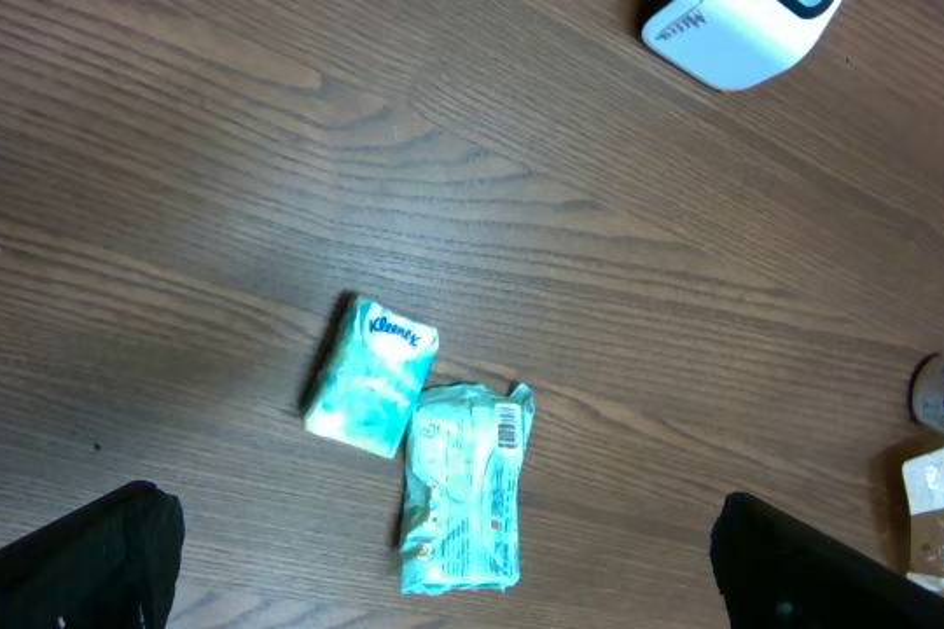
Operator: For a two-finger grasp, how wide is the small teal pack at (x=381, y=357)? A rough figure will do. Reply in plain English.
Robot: For the small teal pack at (x=381, y=357), the width is 5 centimetres.
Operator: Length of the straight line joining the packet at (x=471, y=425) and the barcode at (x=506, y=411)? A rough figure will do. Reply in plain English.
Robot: The vector from the packet at (x=471, y=425) to the barcode at (x=506, y=411) has a length of 2 centimetres.
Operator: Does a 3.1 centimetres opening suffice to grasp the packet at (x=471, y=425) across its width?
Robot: No.
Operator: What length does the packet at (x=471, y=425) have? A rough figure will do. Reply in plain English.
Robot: At its longest, the packet at (x=471, y=425) measures roughly 12 centimetres.
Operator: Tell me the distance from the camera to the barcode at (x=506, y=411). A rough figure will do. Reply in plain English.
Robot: The distance between the lens and the barcode at (x=506, y=411) is 33 centimetres.
